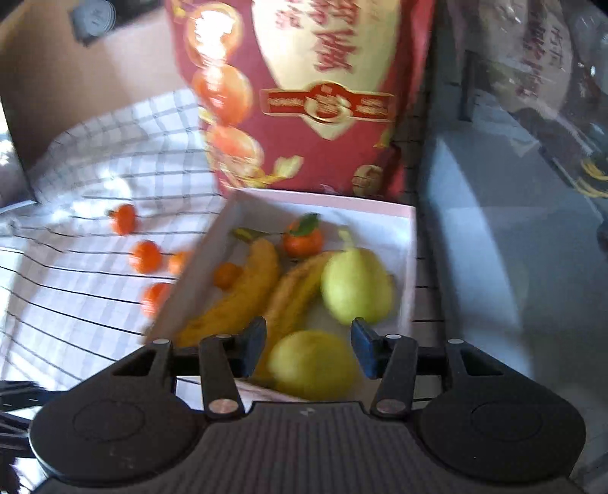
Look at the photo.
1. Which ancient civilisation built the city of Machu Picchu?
Machu Picchu was built by the Inca.
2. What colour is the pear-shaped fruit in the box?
The pear-shaped fruit is yellowish green.
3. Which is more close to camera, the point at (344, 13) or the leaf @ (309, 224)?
The point at (344, 13)
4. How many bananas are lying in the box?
There are two bananas in the box.
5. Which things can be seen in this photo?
The photo shows a box of fruit, small orange fruits on a checked cloth, a red printed bag and black gripper parts.
